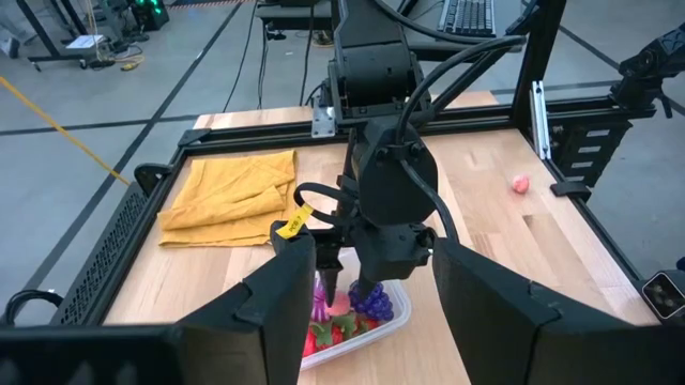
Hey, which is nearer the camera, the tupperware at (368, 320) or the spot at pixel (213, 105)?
That's the tupperware at (368, 320).
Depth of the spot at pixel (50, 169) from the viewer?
Somewhere near 234.5 centimeters.
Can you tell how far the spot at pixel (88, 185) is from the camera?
218.6 centimeters or so.
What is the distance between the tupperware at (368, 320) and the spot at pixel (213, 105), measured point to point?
That's roughly 281.8 centimeters.
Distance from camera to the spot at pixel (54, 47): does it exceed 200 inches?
nope
